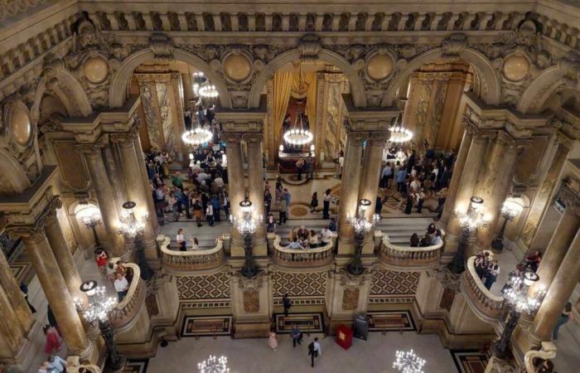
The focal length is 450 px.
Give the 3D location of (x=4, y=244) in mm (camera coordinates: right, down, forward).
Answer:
(-7468, 1528, 11742)

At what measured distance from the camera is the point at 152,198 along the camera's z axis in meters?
12.6

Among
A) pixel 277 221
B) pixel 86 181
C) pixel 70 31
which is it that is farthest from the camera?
pixel 277 221

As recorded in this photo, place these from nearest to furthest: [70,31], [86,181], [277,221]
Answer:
1. [70,31]
2. [86,181]
3. [277,221]

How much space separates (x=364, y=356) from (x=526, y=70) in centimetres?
902

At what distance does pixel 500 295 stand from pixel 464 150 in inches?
156

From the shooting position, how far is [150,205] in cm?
1255

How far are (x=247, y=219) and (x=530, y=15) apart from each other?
8100 mm

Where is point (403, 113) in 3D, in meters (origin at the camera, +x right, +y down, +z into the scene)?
(4.43, -2.82, 17.45)

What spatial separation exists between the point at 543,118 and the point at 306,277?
29.1 ft

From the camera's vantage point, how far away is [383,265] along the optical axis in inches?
509

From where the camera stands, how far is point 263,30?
9.76 m

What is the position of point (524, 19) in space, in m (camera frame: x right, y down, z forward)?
(5.12, -3.64, 9.78)

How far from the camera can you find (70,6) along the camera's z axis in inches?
344

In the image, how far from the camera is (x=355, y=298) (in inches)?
537

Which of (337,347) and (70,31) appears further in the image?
(337,347)

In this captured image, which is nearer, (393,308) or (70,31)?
(70,31)

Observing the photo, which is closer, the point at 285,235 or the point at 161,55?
the point at 161,55

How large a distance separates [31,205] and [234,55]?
514 centimetres

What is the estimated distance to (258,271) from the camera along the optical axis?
12906mm

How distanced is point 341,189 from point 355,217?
867mm

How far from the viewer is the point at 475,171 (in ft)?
38.5

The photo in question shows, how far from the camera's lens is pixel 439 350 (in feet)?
45.3
